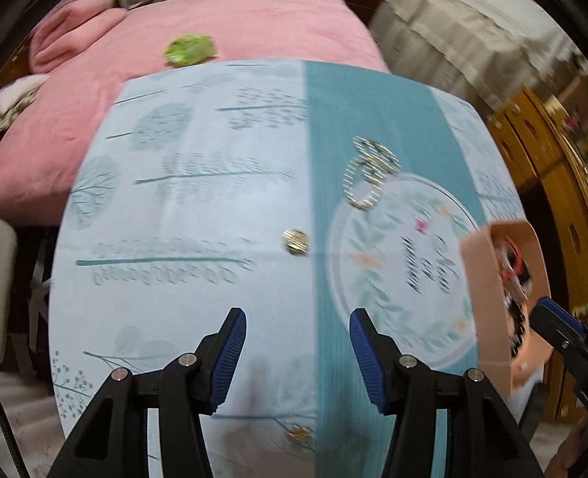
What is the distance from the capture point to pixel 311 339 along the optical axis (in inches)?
7.01

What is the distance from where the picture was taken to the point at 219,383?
74 mm

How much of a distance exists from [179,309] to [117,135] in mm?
246

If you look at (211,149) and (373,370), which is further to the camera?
(211,149)

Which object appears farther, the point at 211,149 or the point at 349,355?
the point at 211,149

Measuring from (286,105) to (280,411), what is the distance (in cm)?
31.8

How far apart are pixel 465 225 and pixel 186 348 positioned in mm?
314

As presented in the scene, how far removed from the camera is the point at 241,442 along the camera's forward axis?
141 millimetres

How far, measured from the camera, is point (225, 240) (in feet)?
0.653

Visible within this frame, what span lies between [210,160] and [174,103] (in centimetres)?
13.1

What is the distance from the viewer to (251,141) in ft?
0.784

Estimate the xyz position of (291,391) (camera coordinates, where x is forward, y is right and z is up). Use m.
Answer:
(0.162, -0.002, -0.118)

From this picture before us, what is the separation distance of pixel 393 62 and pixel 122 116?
163.3 cm

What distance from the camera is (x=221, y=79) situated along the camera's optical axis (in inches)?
10.98

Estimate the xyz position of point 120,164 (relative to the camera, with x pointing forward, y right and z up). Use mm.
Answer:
(219, -201, 90)

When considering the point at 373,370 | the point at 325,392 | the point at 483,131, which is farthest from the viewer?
the point at 483,131

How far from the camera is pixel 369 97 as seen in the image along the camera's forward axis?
0.289 meters

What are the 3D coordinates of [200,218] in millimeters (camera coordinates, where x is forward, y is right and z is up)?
(204, -83, 19)

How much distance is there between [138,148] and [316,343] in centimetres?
28.1

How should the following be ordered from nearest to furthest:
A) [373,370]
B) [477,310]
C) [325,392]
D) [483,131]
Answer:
[373,370], [325,392], [477,310], [483,131]

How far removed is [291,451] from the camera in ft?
0.465

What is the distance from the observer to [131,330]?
0.163 metres

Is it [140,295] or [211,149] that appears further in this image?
[211,149]
